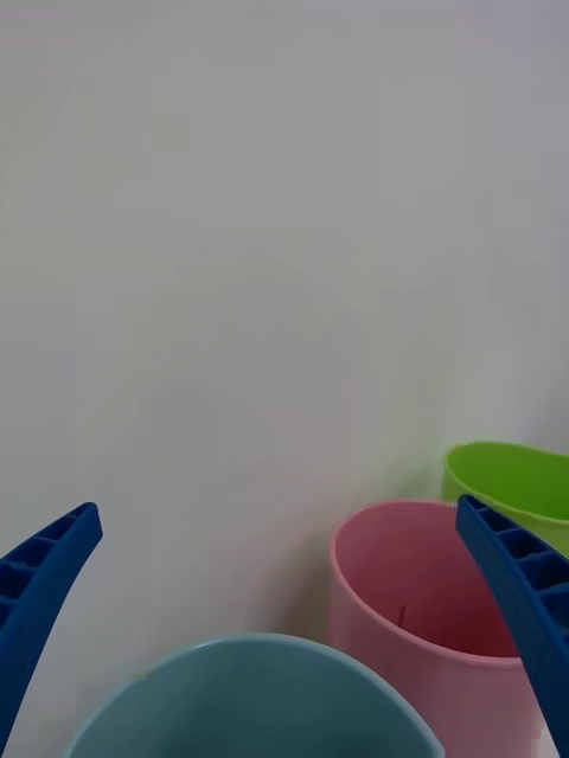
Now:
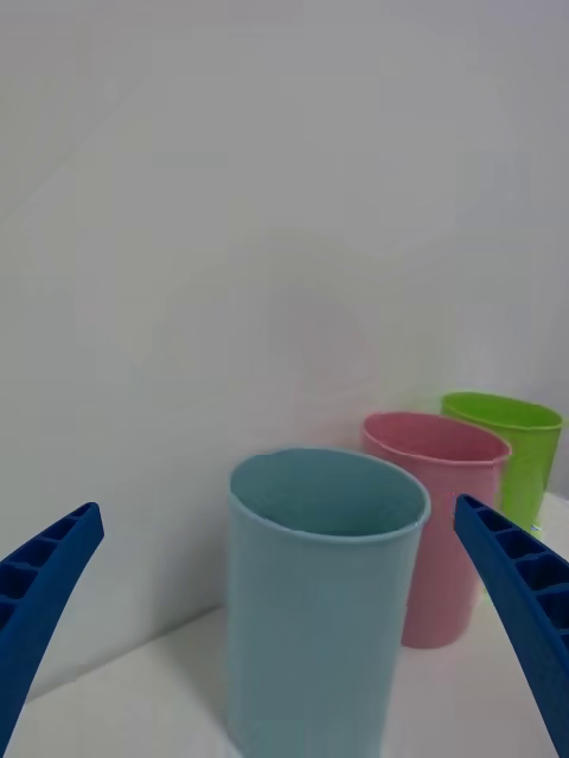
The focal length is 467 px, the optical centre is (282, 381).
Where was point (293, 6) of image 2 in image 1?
out of view
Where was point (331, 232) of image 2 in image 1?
[275, 230]
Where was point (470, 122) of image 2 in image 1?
[494, 49]
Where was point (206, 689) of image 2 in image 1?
out of view
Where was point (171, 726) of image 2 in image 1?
out of view
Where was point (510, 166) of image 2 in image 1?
[541, 123]
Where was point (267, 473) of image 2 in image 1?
[152, 709]
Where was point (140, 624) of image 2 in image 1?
out of view
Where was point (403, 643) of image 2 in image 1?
out of view
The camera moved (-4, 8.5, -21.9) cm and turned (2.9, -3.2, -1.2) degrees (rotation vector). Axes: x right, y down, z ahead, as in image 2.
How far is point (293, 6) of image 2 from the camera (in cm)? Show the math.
Match in image 1: out of view, so can't triangulate
Estimated depth ≈ 42.8 cm
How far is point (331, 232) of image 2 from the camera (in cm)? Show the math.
Match in image 1: (275, 230)
Lens distortion: small
With the camera's turn undone = (275, 230) rotated by (-2.9, 3.2, 1.2) degrees = (304, 256)
Shift in x = 304 - 331 = -27 px
Pixels from centre = 304 - 282 = 22 px
Depth = (focal length · move right - pixels from centre · move ahead) / shift = (467 · (-4) - 22 · (-21.9)) / (-27) = (-1868 - (-481.8)) / (-27) = -1386.2 / (-27) = 51.3 cm
